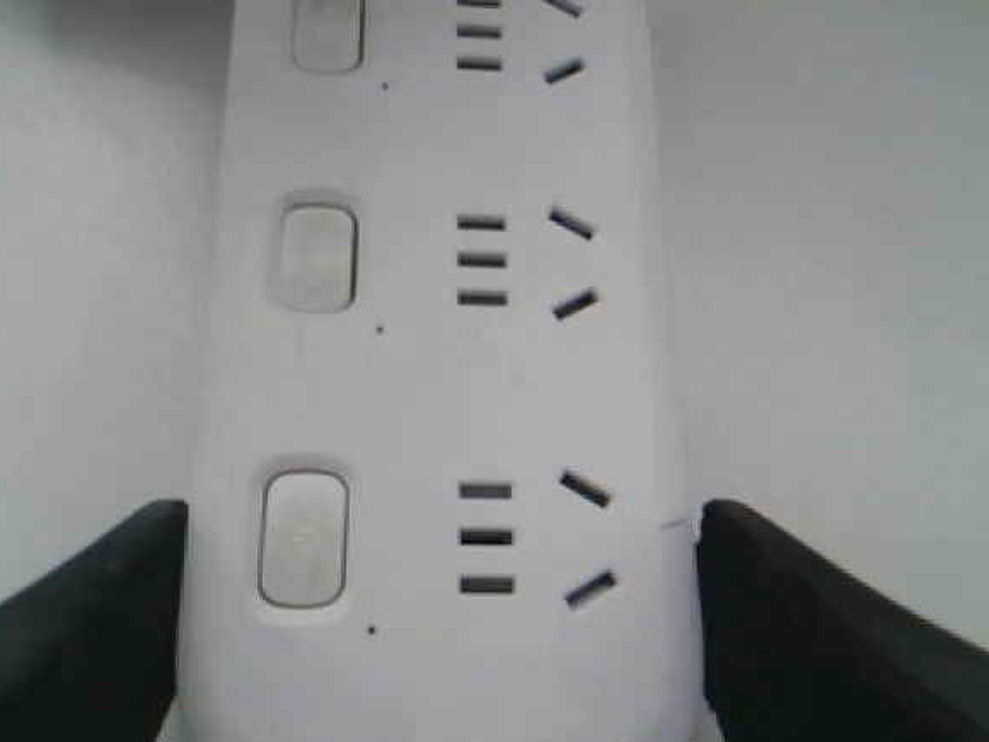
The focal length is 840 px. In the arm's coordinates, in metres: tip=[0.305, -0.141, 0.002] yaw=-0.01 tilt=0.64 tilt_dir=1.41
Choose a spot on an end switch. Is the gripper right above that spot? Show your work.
End switch: at (304, 536)
Going straight down, the gripper lands at: (452, 595)
Gap right in the picture ≈ -0.021 m
Gap up in the picture ≈ 0.008 m
Picture right, in the arm's axes = (cos(yaw), sin(yaw)) = (cos(-0.01), sin(-0.01)) = (1.000, -0.010)
Picture up, in the arm's axes = (-sin(yaw), cos(yaw)) = (0.010, 1.000)
Move = gap right × picture right + gap up × picture up = -0.021 × (1.000, -0.010) + 0.008 × (0.010, 1.000) = (-0.021, 0.008) m
Target = tip + move = (0.305, -0.141) + (-0.021, 0.008) = (0.284, -0.133) m
Length of the move = √((-0.021)² + 0.008²) = 0.022 m
Lined up (within 0.02 m)? 0.022 ≥ 0.02, so no
